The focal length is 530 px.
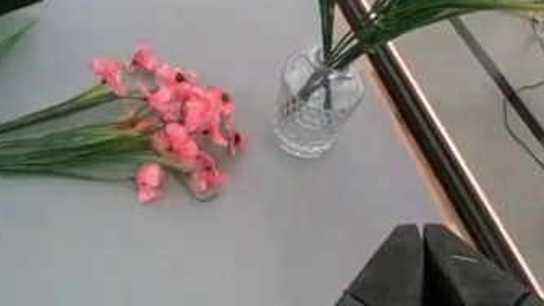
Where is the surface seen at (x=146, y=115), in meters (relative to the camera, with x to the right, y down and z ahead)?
(-0.103, -0.032, 0.473)

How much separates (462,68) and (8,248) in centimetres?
220.3

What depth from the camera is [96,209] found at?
16.67 inches

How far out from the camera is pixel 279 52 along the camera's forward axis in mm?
589

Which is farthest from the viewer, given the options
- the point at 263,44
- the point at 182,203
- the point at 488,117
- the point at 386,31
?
the point at 488,117

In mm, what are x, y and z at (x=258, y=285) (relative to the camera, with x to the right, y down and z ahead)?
(-9, 103, 410)

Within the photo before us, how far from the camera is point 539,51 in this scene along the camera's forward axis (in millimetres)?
2546

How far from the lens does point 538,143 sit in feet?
6.76

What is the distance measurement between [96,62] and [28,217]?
5.55 inches

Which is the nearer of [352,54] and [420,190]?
[352,54]

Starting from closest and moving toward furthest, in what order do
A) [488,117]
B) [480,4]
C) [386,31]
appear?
[480,4], [386,31], [488,117]

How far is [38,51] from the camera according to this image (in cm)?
51.0

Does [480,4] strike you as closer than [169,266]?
Yes

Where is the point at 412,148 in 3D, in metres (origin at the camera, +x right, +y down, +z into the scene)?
(0.152, -0.005, 0.548)

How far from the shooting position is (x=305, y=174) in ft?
1.61

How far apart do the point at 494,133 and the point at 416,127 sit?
1676 millimetres

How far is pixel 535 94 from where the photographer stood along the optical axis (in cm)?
229.3

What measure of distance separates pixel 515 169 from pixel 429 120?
1582mm

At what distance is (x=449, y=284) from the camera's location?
75 mm

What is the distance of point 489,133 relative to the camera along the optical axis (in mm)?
2036

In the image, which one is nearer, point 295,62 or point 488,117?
point 295,62

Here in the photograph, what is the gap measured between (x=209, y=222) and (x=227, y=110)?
0.371 feet

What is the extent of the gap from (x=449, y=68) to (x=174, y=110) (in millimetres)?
2024
